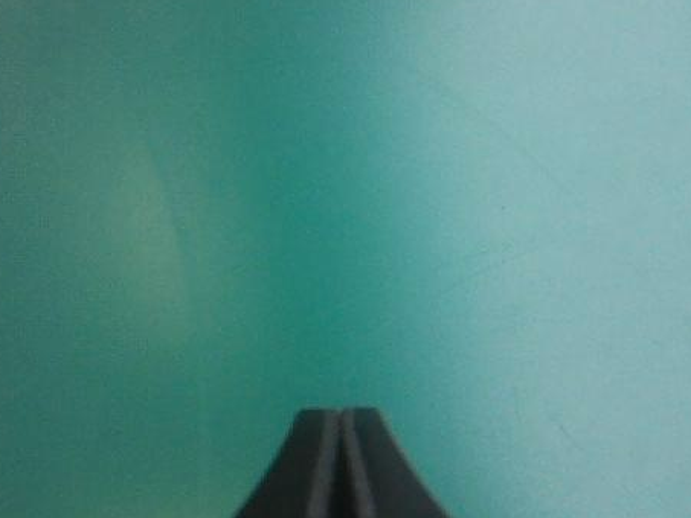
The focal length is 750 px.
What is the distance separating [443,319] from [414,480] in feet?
1.096

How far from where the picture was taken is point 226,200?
1.561ft

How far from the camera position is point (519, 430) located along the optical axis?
15.48 inches

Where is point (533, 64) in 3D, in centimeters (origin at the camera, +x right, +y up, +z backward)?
(11.6, 12.0, -47.0)

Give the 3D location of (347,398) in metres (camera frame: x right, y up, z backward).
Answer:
(0.001, -0.077, -0.416)

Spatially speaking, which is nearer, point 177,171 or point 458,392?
point 458,392

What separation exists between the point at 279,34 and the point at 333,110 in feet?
0.244

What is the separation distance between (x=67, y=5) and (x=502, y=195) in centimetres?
35.2

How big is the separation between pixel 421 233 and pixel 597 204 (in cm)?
10.0

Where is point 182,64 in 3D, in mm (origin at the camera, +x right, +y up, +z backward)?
(-112, 134, -521)

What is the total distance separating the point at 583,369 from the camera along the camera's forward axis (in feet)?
1.306

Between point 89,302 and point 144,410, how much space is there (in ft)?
0.266

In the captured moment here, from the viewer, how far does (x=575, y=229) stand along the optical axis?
427mm

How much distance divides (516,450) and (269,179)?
0.720 ft

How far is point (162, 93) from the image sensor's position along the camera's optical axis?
51.5 centimetres

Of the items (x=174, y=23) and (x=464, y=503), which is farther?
(x=174, y=23)

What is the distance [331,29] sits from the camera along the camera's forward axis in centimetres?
50.8

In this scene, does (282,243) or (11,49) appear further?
(11,49)

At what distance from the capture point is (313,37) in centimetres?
50.9

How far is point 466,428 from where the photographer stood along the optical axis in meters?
0.398

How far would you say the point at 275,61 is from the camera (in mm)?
507
